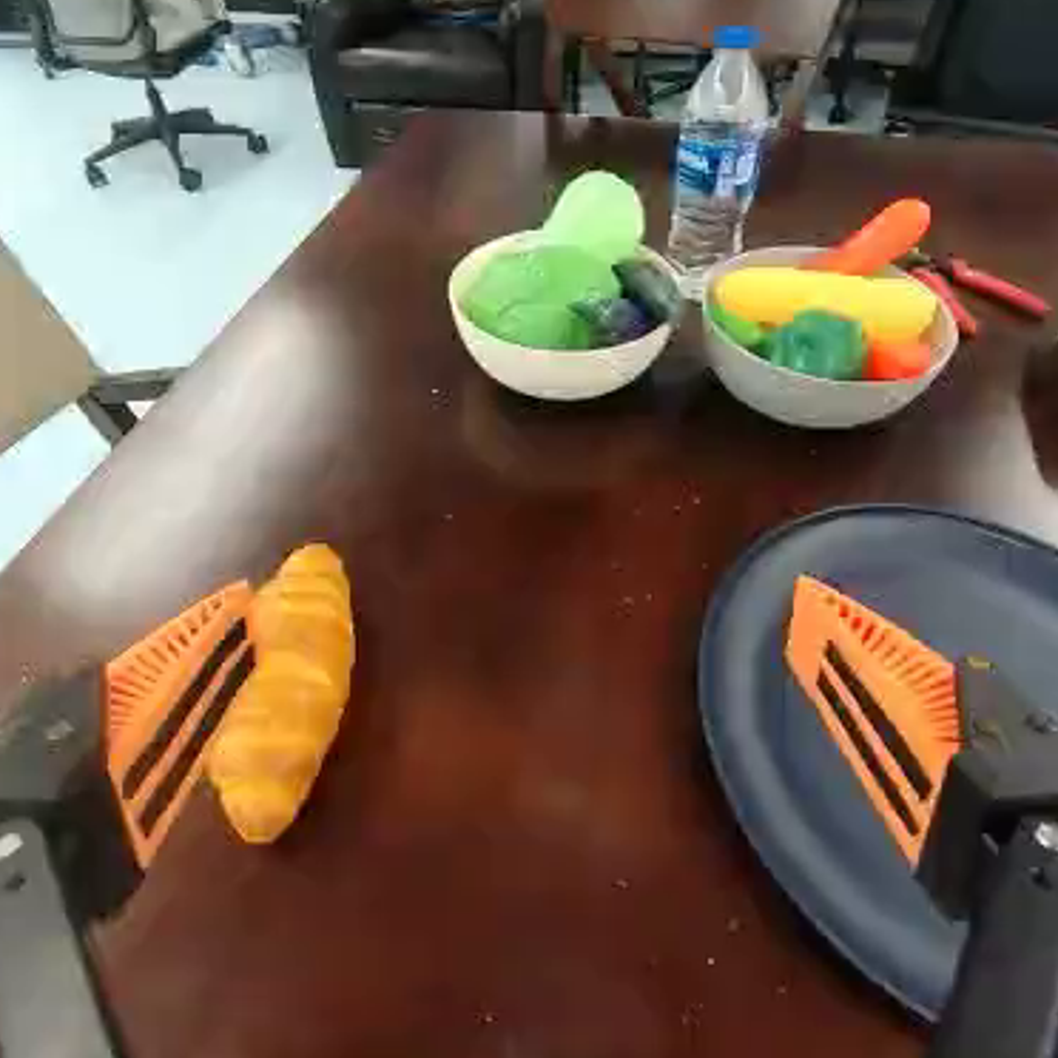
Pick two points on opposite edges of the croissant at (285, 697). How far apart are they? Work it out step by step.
Actual size ~ 14.0 cm
Endpoints: (247, 841), (326, 547)
Apparent size = sqrt((326 - 247)**2 + (841 - 547)**2) = 304 px
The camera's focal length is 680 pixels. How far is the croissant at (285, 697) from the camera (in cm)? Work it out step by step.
Depth = focal length * actual size / apparent size = 680 * 14.0 / 304 = 31.3 cm
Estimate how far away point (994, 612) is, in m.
0.360
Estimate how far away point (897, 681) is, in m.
0.137
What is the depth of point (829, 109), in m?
2.883
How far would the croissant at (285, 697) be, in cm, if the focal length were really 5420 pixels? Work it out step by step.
Depth = focal length * actual size / apparent size = 5420 * 14.0 / 304 = 249.6 cm
